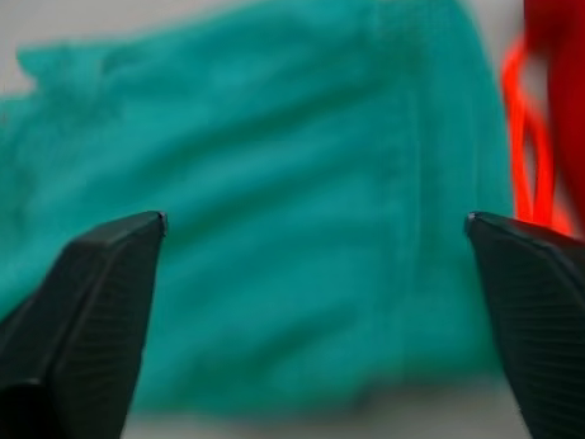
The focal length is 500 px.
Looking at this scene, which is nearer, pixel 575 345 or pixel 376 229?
pixel 575 345

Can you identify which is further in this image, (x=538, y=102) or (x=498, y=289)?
(x=538, y=102)

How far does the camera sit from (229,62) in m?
0.23

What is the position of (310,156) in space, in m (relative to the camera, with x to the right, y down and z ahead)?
(0.006, -0.022, 0.176)

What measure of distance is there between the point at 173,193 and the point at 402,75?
0.10 m

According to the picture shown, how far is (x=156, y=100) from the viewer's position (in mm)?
248

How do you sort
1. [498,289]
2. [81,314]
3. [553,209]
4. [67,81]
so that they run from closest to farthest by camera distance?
1. [81,314]
2. [498,289]
3. [553,209]
4. [67,81]

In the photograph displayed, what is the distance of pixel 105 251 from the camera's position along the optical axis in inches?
2.81

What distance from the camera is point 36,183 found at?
0.26 metres

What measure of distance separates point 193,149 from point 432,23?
0.337 feet

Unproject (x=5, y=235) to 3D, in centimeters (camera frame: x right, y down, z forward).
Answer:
(-14.8, 0.8, 25.6)

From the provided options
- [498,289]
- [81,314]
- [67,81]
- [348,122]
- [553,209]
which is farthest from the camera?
[67,81]

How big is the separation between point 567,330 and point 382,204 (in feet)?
0.29

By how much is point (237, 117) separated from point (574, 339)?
161 mm

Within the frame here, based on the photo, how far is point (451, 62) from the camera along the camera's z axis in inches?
6.45

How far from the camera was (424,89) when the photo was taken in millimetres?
164

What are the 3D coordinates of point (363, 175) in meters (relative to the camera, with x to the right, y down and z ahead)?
(0.023, -0.014, 0.161)

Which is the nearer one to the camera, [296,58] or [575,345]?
[575,345]

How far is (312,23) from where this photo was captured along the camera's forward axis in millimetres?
203

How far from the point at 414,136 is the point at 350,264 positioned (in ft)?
0.15

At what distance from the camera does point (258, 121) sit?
200 mm

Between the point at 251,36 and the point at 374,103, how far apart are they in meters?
0.08

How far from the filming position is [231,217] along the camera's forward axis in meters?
0.18
